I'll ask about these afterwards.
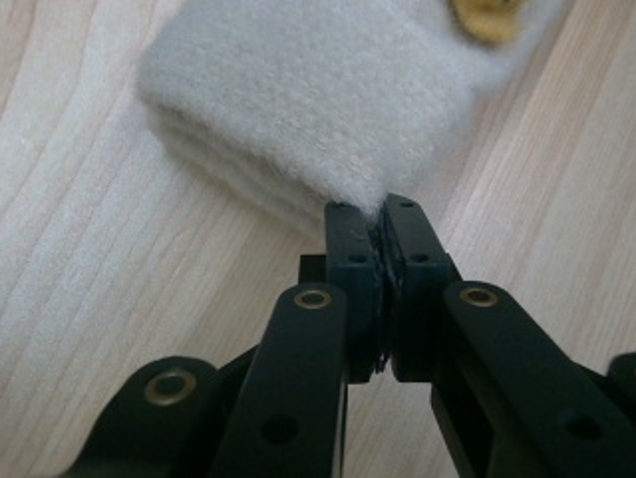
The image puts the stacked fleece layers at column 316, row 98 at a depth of 110 millimetres.
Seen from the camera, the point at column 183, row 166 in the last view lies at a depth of 130 millimetres.
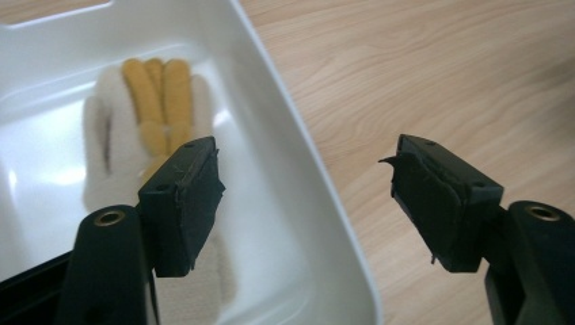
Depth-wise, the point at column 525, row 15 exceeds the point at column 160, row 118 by 135 millimetres.
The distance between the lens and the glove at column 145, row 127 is 232 millimetres.
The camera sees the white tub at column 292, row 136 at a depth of 264 millimetres.
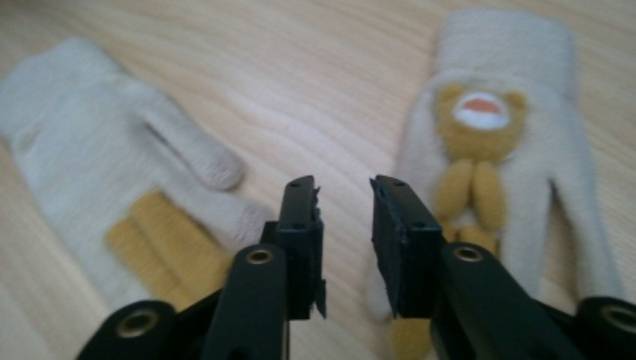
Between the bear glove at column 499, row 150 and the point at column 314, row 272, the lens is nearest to the point at column 314, row 272.
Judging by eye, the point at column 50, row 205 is 161 millimetres from the camera.
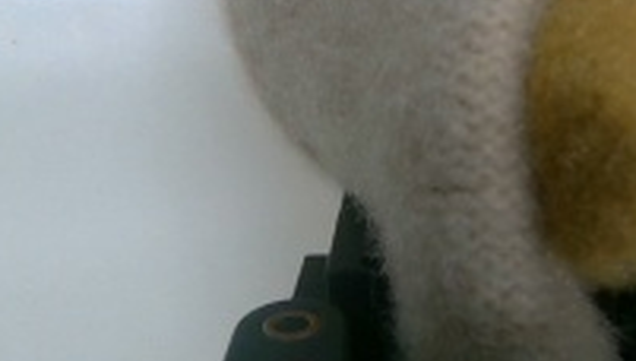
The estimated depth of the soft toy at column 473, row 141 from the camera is 66 millimetres.
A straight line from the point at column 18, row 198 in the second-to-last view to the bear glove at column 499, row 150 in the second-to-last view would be 253 millimetres long.
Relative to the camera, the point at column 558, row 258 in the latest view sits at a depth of 67 millimetres.
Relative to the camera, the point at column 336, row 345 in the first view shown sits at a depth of 64 millimetres.
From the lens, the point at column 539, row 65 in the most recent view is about 65 millimetres away.
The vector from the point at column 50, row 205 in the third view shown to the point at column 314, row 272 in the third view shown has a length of 156 millimetres.
